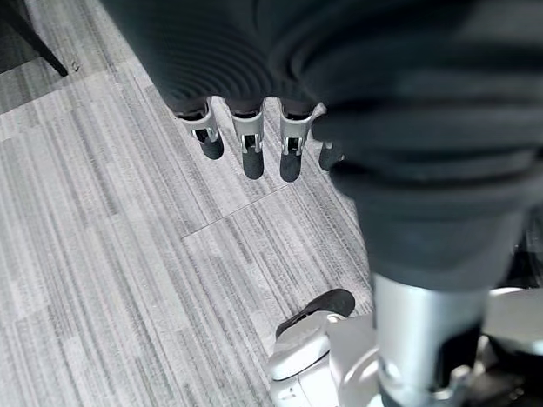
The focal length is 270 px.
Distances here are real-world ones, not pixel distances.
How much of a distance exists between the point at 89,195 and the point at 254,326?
46.8cm

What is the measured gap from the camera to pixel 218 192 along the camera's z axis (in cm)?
62.0

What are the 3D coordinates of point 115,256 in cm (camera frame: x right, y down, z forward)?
(-33.1, 11.3, 58.4)

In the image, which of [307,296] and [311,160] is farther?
[311,160]

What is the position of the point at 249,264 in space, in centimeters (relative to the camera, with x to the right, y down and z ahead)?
(-4.7, 13.0, 57.0)

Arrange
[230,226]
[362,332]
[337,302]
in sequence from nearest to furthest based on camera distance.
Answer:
[362,332] → [337,302] → [230,226]

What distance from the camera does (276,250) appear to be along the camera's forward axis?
0.576 metres

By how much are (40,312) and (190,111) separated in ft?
2.173

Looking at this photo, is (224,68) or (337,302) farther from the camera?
(337,302)

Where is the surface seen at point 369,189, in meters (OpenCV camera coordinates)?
(0.021, -0.003, 0.059)

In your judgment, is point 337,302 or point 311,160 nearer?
point 337,302

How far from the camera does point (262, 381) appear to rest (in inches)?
19.78

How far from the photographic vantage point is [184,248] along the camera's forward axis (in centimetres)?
58.5

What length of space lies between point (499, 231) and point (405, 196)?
0.094ft

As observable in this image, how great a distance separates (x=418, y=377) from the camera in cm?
8.9

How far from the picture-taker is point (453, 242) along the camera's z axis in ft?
0.210

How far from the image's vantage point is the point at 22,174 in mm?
645

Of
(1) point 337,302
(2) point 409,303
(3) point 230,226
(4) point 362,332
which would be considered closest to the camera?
(2) point 409,303

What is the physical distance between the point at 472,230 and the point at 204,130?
0.433 ft

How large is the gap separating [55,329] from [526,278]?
80.1 cm

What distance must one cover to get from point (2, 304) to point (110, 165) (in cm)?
35.7

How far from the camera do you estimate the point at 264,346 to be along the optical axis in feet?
1.711

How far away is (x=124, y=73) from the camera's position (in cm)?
71.9
